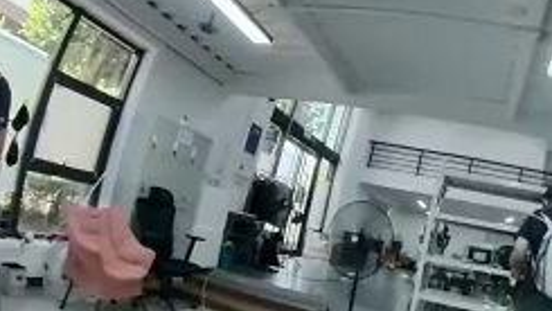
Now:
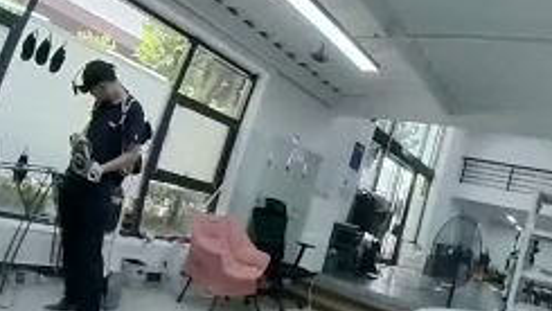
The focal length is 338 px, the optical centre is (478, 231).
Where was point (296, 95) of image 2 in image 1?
[186, 72]
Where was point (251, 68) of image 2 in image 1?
[137, 42]
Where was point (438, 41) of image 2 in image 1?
[337, 13]
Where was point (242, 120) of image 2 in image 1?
[125, 100]
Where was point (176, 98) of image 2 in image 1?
[55, 76]
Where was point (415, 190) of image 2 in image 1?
[319, 175]
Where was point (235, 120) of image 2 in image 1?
[118, 100]
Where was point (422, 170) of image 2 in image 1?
[326, 154]
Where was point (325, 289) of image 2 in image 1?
[221, 286]
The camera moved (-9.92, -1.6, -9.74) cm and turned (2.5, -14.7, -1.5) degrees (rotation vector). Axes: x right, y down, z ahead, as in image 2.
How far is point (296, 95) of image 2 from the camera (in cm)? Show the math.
In image 1: (186, 72)
Lens distortion: too large to triangulate
Depth ≈ 395.7 cm
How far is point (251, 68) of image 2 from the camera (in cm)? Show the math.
In image 1: (137, 42)
Lens distortion: too large to triangulate
Depth ≈ 335.5 cm
